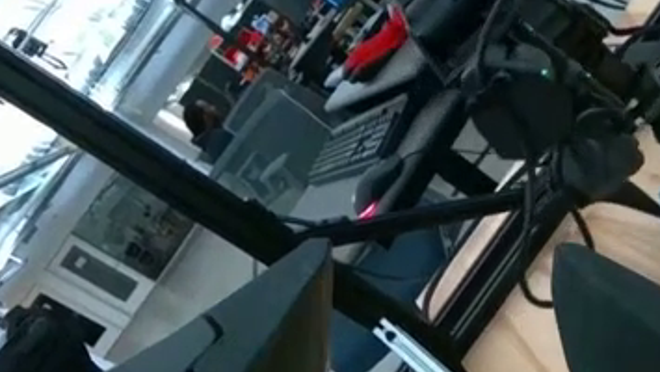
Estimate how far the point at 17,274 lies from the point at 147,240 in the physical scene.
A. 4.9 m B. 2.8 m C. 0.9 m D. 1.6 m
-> C.
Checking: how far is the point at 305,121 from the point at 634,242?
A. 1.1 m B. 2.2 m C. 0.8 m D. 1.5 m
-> D.
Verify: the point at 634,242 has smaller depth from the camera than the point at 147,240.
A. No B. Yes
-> B.
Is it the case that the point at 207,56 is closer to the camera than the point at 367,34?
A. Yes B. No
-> B.
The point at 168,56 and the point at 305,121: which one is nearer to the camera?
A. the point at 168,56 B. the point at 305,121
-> B.
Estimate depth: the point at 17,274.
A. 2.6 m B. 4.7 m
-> B.
